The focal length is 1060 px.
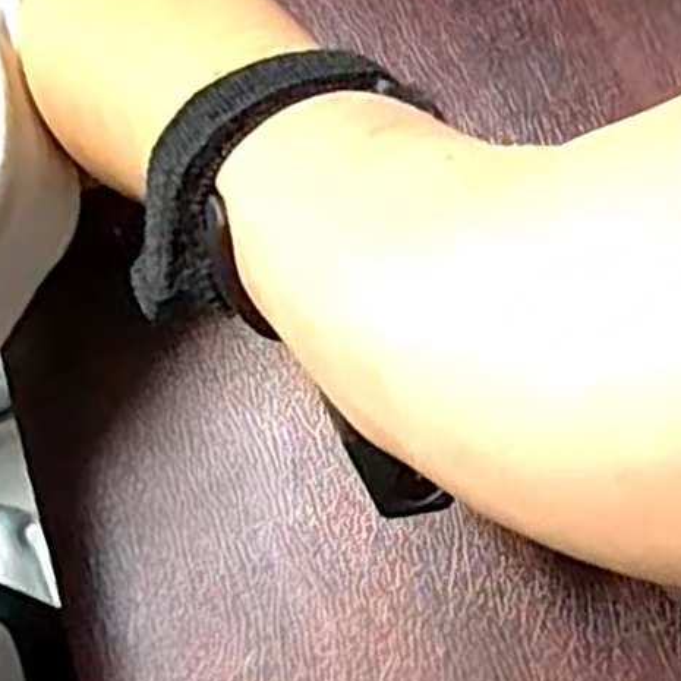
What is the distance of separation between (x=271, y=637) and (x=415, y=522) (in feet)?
0.179

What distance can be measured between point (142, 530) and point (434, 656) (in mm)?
98

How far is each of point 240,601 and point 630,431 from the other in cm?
22.5

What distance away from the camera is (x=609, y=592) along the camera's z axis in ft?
1.061

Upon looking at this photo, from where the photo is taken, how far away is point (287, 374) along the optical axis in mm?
357

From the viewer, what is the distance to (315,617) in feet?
1.091

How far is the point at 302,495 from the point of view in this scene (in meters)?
0.344

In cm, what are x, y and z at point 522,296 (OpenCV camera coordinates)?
(2.6, -0.6, 15.0)

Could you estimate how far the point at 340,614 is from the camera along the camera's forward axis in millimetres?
332

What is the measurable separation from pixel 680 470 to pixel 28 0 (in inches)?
9.06

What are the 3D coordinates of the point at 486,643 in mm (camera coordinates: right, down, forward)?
(45, 91, 324)

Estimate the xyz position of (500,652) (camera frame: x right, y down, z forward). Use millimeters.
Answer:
(49, 94, 323)

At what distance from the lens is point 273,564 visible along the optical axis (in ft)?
1.111

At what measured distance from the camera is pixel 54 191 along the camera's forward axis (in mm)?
311

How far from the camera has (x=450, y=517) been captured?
335 millimetres

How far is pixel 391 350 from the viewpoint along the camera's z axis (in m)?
0.159
